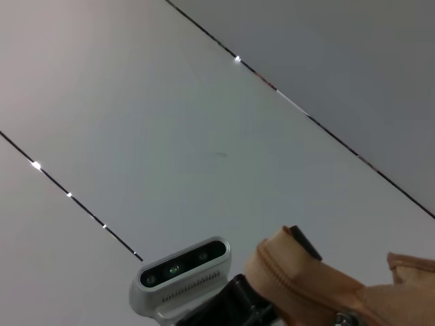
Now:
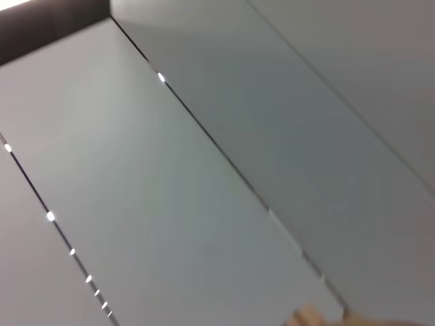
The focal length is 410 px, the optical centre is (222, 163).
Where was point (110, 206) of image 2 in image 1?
[97, 136]
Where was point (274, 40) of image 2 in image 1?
out of view
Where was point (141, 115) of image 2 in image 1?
[104, 14]
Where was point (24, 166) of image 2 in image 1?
out of view
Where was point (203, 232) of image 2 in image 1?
[211, 143]
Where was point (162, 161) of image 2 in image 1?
[143, 68]
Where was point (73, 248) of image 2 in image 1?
[70, 192]
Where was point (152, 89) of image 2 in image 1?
out of view
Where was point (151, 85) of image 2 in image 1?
out of view
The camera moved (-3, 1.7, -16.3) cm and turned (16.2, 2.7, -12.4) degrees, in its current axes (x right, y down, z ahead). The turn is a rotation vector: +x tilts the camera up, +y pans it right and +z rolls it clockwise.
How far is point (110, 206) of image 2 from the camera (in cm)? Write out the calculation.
Same point in image 1: (97, 136)
Lens distortion: small
Without the rotation = (97, 136) rotated by (-16.2, -2.7, 12.4) degrees = (70, 223)
Shift in x = 70 - 110 = -40 px
Pixels from centre = 70 - 222 = -152 px
Depth = (focal length * move right - pixels from centre * move ahead) / shift = (410 * (-3) - (-152) * (-16.3)) / (-40) = (-1230 - 2477.6) / (-40) = -3707.6 / (-40) = 92.7 cm
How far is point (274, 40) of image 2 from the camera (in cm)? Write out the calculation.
Same point in image 1: out of view, so can't triangulate
Depth: about 71.8 cm
